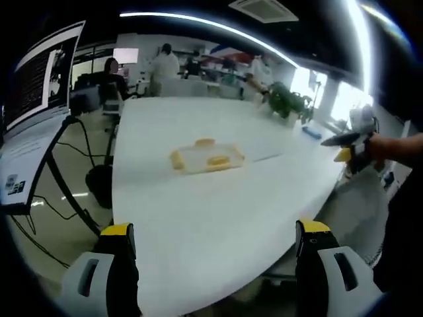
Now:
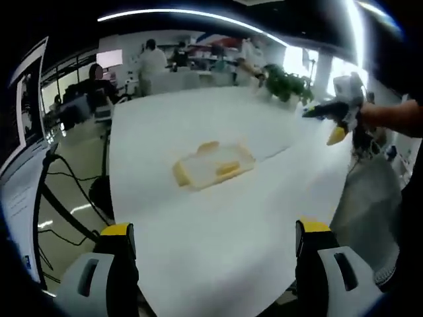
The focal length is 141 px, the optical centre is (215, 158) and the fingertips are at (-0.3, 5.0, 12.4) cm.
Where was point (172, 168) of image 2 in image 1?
[170, 155]
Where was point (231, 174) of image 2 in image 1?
[221, 166]
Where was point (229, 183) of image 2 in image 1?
[219, 174]
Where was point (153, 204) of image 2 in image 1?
[149, 180]
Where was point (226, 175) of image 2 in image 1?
[216, 166]
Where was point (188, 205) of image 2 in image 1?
[179, 185]
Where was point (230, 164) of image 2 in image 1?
[221, 157]
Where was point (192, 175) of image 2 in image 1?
[186, 162]
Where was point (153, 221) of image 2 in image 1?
[146, 195]
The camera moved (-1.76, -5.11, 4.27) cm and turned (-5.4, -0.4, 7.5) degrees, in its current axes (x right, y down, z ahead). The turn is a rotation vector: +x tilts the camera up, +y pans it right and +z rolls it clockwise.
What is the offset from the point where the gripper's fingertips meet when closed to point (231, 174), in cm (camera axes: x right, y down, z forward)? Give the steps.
Match in image 1: (221, 166)
Lens distortion: small
Corrected for the turn = (221, 166) rotated by (5.4, 0.4, -7.5) degrees = (222, 152)
Shift in y = 152 − 174 = -22 px
Pixels from centre = 152 − 158 = -6 px
Depth = (focal length × move down − pixels from centre × move ahead) / shift = (141 × (-5.11) − (-6) × 4.27) / (-22) = (-720.51 − (-25.62)) / (-22) = -694.89 / (-22) = 31.6 cm
Right of the camera = (x − centre x) × depth / focal length = (231 − 215) × 31.6 / 141 = 3.6 cm
Down from the camera = (y − centre y) × depth / focal length = (174 − 158) × 31.6 / 141 = 3.6 cm
From the fingertips = (right, down, depth) − fingertips = (3.6, 3.6, 31.6) − (-0.3, 5.0, 12.4) = (3.9, -1.4, 19.2) cm
Between the fingers? no
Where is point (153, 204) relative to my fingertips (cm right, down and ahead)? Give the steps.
Match in image 1: (149, 180)
Lens distortion: too large to triangulate
Depth ≈ 24.7 cm
Right of the camera ≈ -12.2 cm
Down from the camera ≈ 9.0 cm
From the fingertips = (right, down, depth) − fingertips = (-12.2, 9.0, 24.7) − (-0.3, 5.0, 12.4) = (-11.9, 4.0, 12.3) cm
Between the fingers? no
